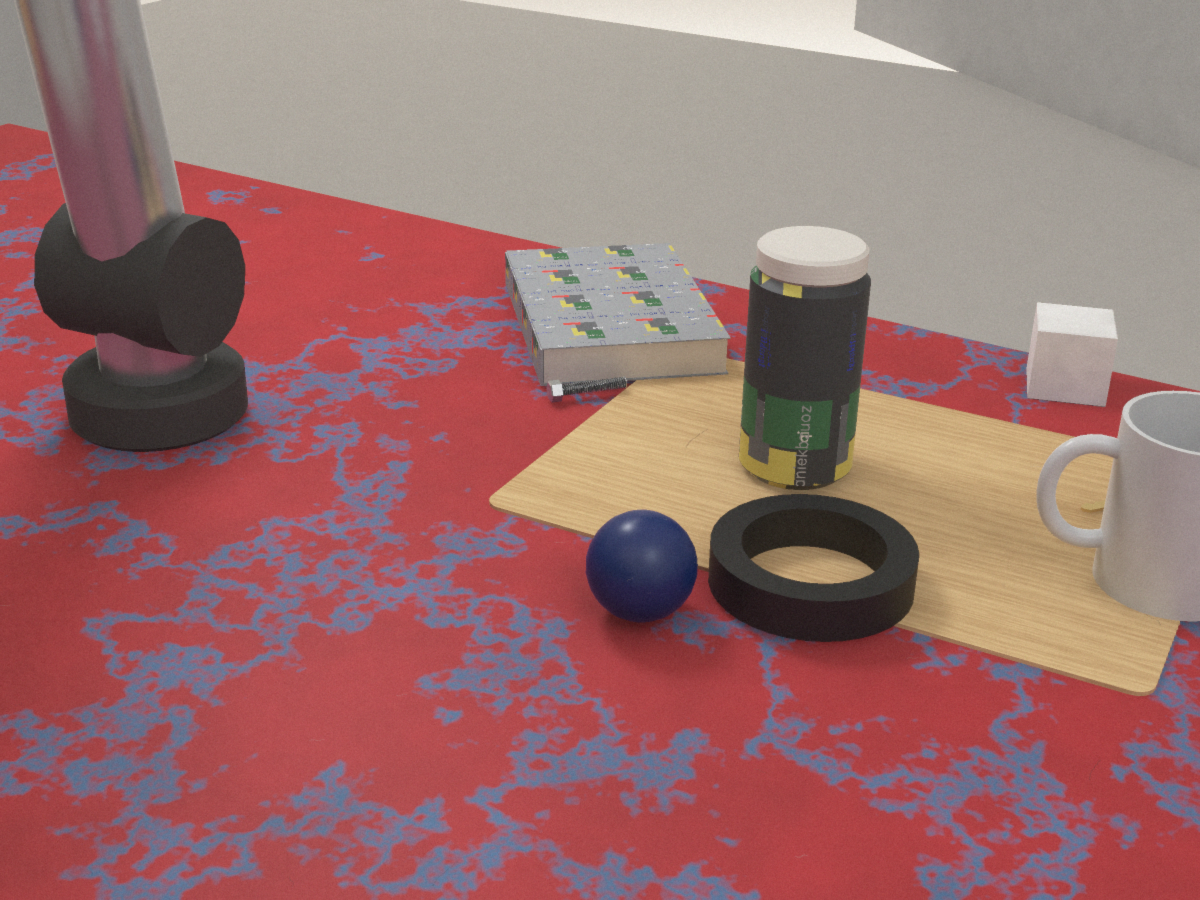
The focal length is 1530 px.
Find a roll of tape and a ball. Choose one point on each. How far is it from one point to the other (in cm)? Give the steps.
Roll of tape: at (806, 601), depth ≈ 75.4 cm
Ball: at (641, 566), depth ≈ 74.7 cm
Gap in the image plane ≈ 8.3 cm
Depth gap = 75.4 - 74.7 = 0.7 cm
Distance = sqrt(gap in the image plane^2 + depth gap^2) = sqrt(8.3^2 + 0.7^2) = 8.3 cm
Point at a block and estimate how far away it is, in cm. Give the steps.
Pixel: (1071, 354)
Opposite edges: (1066, 402), (1077, 306)
Apparent span = sqrt((1077 - 1066)^2 + (402 - 306)^2) = 97 px
Real span ≈ 6.6 cm
Depth = focal length * real span / apparent span = 1530 * 6.6 / 97 = 104.1 cm
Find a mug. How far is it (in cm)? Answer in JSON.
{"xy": [1141, 505], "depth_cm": 77.2}
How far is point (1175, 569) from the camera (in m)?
0.774
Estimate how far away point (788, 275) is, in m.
0.842
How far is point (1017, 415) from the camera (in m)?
1.002
